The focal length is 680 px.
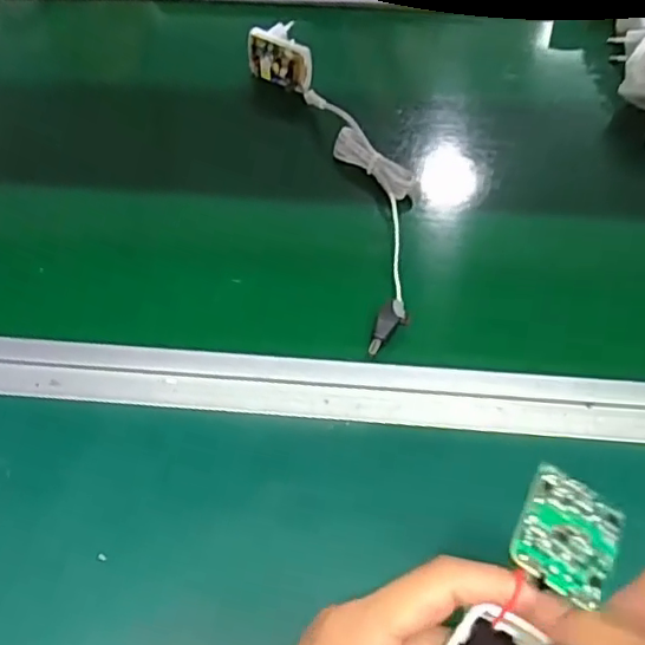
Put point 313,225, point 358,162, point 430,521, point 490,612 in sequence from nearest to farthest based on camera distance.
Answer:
point 490,612
point 430,521
point 358,162
point 313,225

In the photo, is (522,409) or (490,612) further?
(522,409)

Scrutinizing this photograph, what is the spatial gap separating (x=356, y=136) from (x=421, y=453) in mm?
266

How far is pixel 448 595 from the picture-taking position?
0.754ft

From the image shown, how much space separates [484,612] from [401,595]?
30 mm

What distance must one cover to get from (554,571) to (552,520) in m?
0.021

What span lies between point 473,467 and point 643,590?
6.56 inches

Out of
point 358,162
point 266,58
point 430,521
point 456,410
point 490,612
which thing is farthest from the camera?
point 266,58

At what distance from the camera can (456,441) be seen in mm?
377

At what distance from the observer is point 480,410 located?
0.403m

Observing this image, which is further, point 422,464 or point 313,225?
point 313,225

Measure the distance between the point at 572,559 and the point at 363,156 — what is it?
35.8 cm

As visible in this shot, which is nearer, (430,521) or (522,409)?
(430,521)

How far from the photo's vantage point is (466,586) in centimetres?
23.2

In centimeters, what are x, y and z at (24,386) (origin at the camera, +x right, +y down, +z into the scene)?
(-18.2, 3.9, 41.7)

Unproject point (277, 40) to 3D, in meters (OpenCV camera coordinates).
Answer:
(-0.038, -0.238, 0.578)

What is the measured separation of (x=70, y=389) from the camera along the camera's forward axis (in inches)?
16.46

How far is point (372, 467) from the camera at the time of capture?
0.369m

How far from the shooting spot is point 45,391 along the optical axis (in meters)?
0.416

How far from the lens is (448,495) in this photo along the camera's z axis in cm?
36.9

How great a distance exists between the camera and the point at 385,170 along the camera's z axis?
51.1 cm

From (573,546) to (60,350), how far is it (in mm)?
335

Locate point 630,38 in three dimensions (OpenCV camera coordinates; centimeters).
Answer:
(26.1, -24.1, 57.9)
